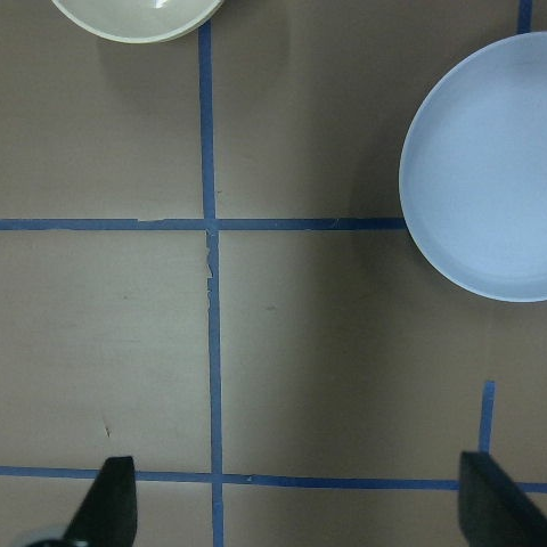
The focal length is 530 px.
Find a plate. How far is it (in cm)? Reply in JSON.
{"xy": [506, 165], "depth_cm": 42.3}
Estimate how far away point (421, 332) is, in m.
0.46
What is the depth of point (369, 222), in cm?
44.2
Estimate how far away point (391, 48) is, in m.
0.41
